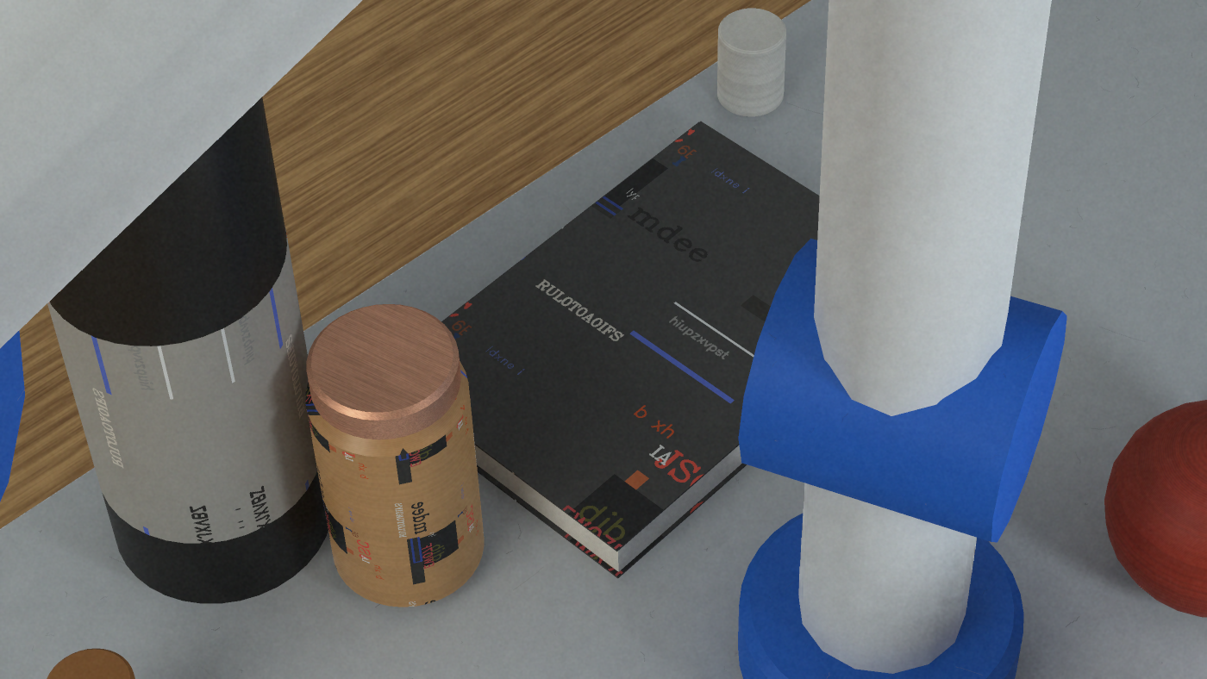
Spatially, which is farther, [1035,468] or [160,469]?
[1035,468]

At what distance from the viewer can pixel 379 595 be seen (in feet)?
3.192

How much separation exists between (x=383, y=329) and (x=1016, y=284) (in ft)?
1.013

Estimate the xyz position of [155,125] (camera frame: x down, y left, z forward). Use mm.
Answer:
(-39, 83, 464)

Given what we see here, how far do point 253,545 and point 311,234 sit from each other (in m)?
1.223

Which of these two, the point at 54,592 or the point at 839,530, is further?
the point at 54,592

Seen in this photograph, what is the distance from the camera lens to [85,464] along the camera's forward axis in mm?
2011

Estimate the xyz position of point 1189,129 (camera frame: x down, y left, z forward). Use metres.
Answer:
(-0.096, -0.267, 1.146)

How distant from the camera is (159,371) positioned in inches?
34.63

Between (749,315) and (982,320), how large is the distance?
0.927 ft

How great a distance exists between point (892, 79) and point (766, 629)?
0.976 ft

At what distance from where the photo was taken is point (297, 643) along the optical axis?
3.194 ft

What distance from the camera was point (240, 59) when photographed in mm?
469

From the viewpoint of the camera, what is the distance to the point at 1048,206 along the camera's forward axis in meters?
1.116

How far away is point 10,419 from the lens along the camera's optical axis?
48.8 cm

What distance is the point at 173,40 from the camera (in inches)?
18.05

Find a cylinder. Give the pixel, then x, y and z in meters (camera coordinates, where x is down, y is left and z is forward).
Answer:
(751, 62), at (-0.125, -0.066, 1.131)

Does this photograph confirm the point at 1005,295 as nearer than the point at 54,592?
Yes
